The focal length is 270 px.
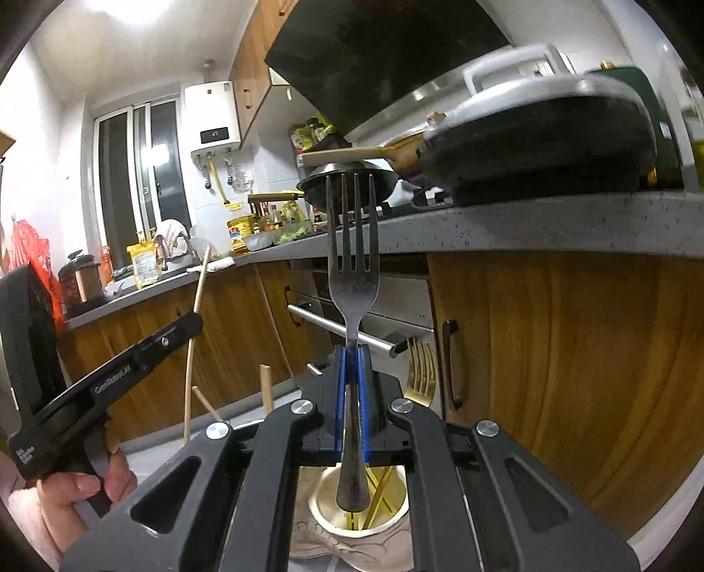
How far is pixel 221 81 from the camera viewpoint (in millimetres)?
1321

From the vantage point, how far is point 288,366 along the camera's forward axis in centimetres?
137.5

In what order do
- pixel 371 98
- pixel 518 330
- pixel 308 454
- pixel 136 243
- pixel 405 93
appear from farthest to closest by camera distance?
pixel 136 243, pixel 371 98, pixel 405 93, pixel 518 330, pixel 308 454

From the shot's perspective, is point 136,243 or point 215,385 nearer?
point 215,385

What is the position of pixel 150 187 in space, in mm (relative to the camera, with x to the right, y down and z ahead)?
(-1409, -722, 1443)

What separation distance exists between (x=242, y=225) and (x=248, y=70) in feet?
3.139

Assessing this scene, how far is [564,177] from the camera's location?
146 mm

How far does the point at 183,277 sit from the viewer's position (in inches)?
41.26

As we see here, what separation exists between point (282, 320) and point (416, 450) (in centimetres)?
125.1

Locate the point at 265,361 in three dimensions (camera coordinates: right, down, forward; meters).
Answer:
(-0.423, 0.369, 1.308)

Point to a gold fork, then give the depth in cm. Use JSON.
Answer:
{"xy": [420, 374], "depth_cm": 42.5}

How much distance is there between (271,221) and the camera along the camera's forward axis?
1.499 m

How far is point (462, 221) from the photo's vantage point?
24.5 centimetres

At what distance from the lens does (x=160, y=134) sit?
1417mm

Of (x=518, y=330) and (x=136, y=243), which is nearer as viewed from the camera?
(x=518, y=330)

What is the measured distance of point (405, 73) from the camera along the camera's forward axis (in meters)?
0.701

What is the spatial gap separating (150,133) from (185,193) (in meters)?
0.629

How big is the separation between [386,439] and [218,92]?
6.828ft

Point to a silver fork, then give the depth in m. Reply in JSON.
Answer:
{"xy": [354, 273], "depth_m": 0.129}

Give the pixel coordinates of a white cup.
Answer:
[324, 506]
